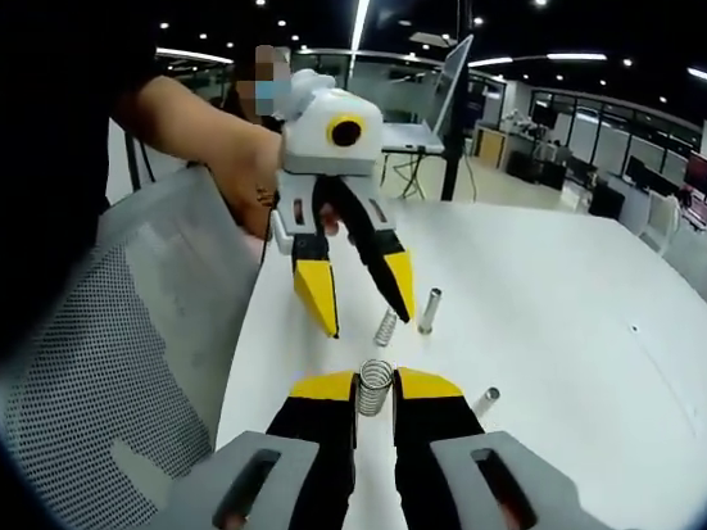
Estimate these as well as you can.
[INFO] sensor-to-point x=576, y=135 distance: 373 cm
[INFO] depth to point x=542, y=154: 401 cm
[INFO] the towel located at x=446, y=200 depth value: can't see any towel
[INFO] the spring located at x=375, y=388 distance from lens: 12 cm
